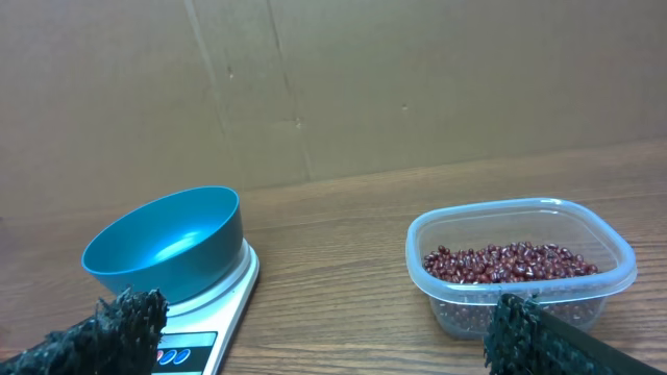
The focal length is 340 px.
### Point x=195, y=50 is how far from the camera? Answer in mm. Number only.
582

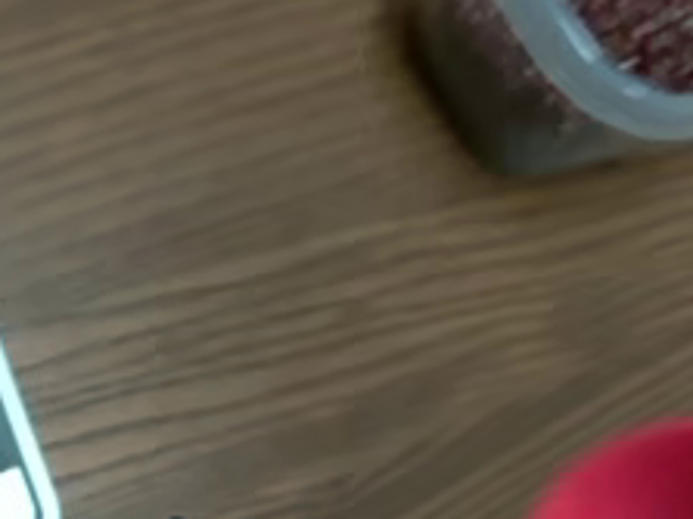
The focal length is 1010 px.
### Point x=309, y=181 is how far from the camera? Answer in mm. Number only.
343

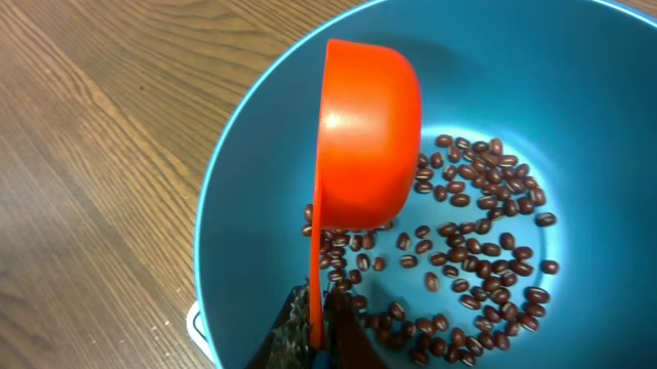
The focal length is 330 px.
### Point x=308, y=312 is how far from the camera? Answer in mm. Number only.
75

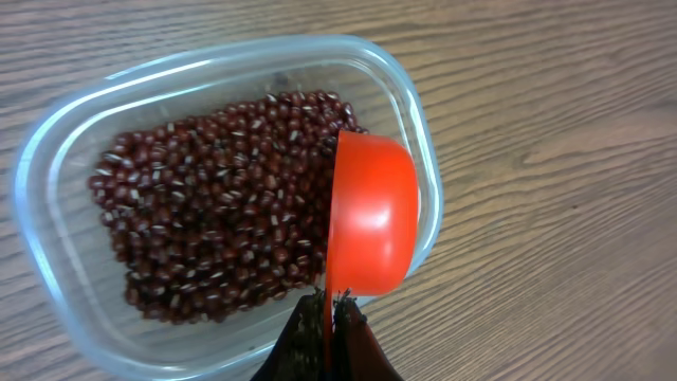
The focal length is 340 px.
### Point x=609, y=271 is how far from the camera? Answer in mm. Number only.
329

